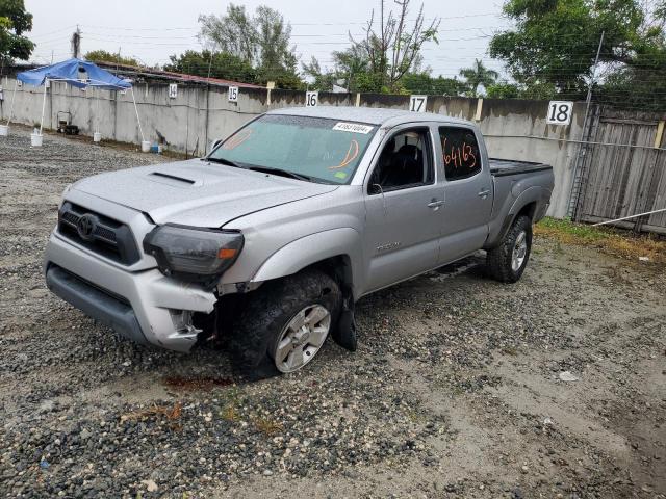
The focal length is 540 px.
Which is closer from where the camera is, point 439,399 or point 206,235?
point 206,235

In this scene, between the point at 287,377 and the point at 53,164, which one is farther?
the point at 53,164

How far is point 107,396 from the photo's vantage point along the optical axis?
3.21 metres

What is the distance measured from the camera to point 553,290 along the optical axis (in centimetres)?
623

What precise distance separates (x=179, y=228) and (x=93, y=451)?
1.22 meters

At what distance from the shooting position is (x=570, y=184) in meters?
9.93

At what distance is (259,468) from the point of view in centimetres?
277

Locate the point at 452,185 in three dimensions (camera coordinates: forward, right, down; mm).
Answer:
(4715, 1034, -555)

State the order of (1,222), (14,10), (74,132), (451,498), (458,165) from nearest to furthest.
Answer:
(451,498)
(458,165)
(1,222)
(74,132)
(14,10)

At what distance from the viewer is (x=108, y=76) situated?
1733 centimetres

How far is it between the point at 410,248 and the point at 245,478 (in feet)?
7.48

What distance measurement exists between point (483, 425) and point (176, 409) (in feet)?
6.08

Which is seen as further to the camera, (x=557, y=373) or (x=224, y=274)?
(x=557, y=373)

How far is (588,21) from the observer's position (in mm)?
16922

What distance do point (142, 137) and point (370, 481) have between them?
17.9 meters

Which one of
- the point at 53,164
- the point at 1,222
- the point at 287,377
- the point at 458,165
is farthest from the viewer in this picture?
the point at 53,164

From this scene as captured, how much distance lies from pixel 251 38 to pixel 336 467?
5750 centimetres

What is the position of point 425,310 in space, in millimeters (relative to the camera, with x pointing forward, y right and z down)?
(5152, 873, 577)

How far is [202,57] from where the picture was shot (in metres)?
37.9

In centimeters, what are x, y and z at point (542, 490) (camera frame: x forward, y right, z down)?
(284, 110, 126)

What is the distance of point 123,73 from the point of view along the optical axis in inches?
989

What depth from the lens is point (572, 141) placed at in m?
9.73

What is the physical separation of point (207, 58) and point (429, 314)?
36692 millimetres
